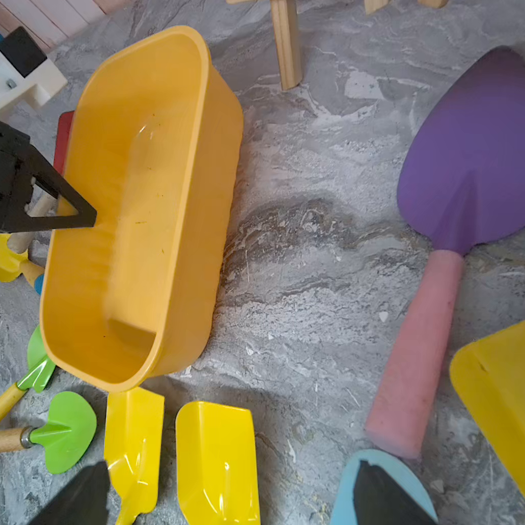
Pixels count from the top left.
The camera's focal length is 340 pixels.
Tell me: the purple shovel at (479, 166) or the pink handle, which is nearer the camera? Tell me briefly.
Should be the pink handle.
From the camera, how far is the yellow shovel at (214, 429)? Tell me briefly.
About 23.9 cm from the camera.
I need the length of the pink handle. Answer in a sentence.
I'd put the pink handle at 10.5 cm.
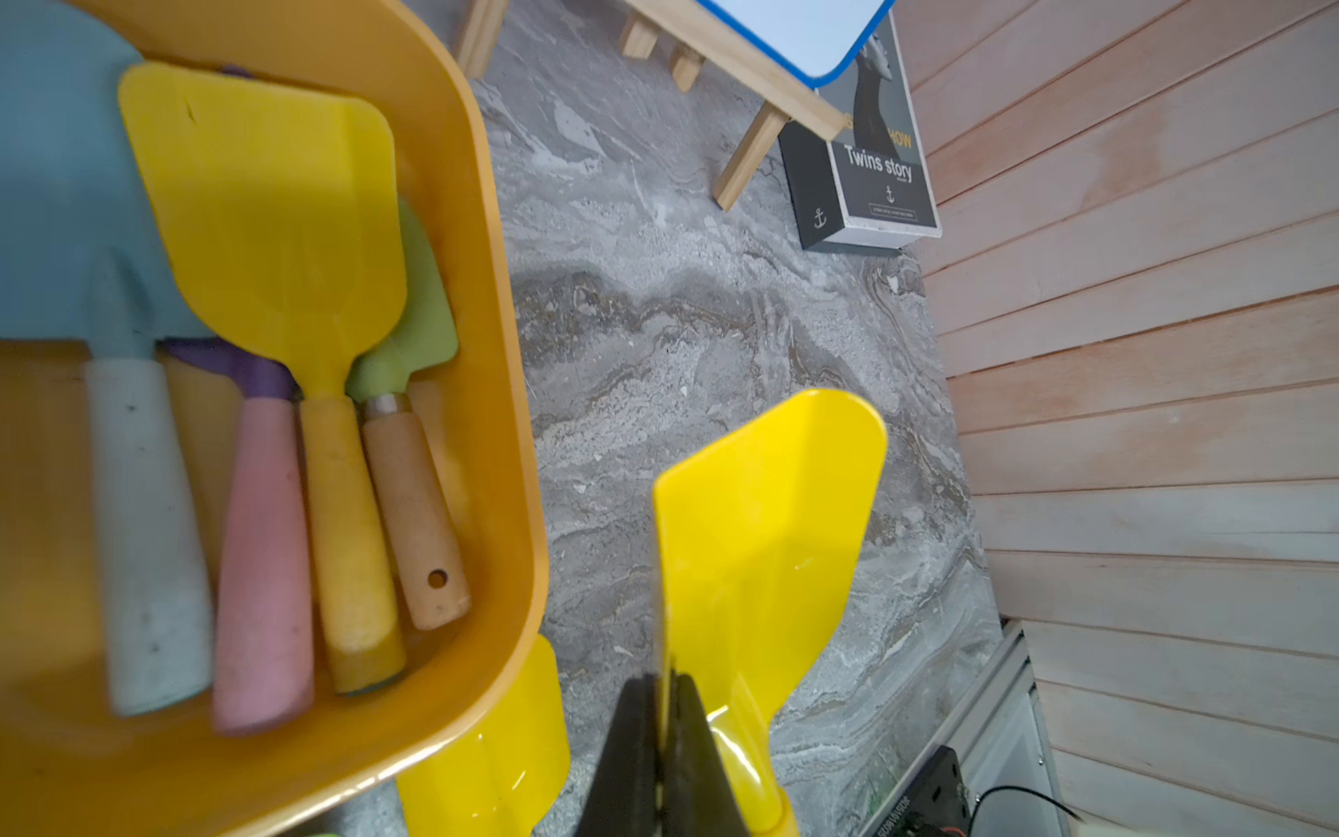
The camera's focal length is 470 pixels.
Tell me: the white handle at (150, 556) or the storage box at (862, 199), which is nearer the camera? Tell me briefly.
Should be the white handle.
From the camera, how far is the wooden handle at (425, 547)? Tell me briefly.
About 17.8 cm from the camera.
I need the length of the wooden handle at (425, 547). Answer in a sentence.
I'd put the wooden handle at (425, 547) at 7.9 cm.
